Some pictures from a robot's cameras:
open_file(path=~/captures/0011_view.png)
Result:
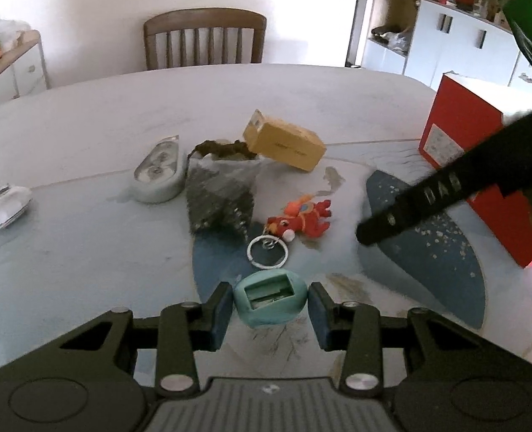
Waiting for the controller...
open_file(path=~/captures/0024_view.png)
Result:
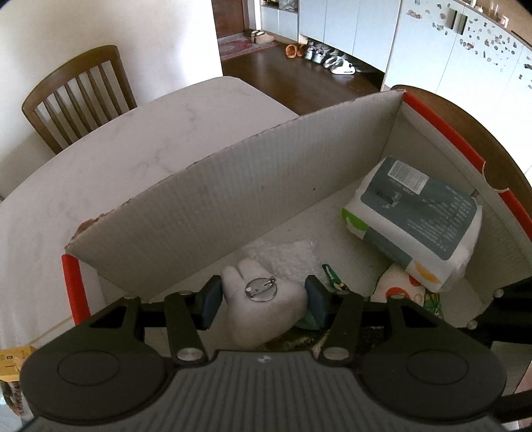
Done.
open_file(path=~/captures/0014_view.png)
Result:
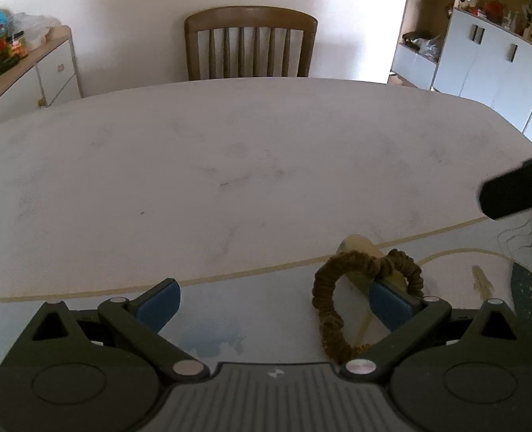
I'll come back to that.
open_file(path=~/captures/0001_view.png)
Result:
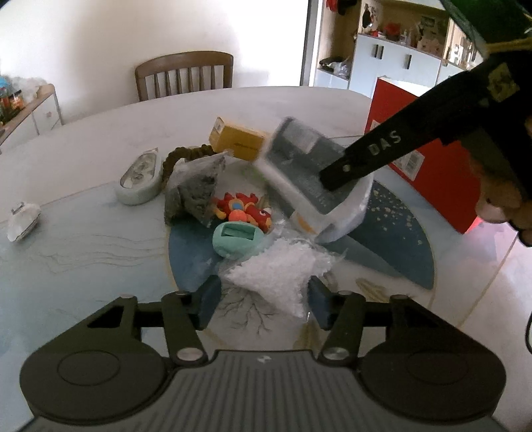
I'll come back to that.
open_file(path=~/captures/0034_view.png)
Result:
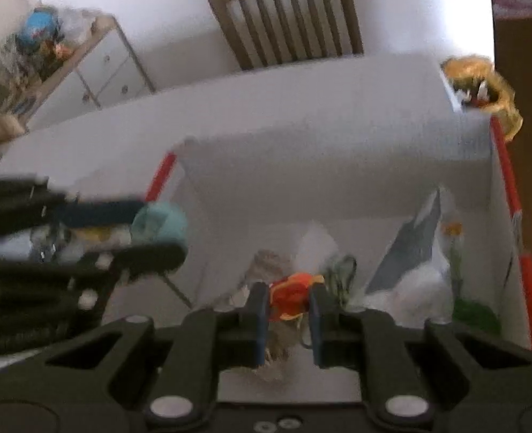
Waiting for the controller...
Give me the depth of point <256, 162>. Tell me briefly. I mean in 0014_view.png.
The z-distance from the camera to point <256, 162> is 25.1 centimeters.
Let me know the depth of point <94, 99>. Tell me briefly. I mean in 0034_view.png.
Point <94, 99> has a depth from the camera of 118.9 centimeters.
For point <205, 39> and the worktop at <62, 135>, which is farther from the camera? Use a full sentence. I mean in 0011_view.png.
Between the worktop at <62, 135> and point <205, 39>, the one that lies farther from the camera is point <205, 39>.
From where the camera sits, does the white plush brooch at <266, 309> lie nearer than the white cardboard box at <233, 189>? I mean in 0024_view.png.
yes
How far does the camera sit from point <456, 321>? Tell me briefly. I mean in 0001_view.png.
The distance between the lens and point <456, 321> is 14.6 centimeters.
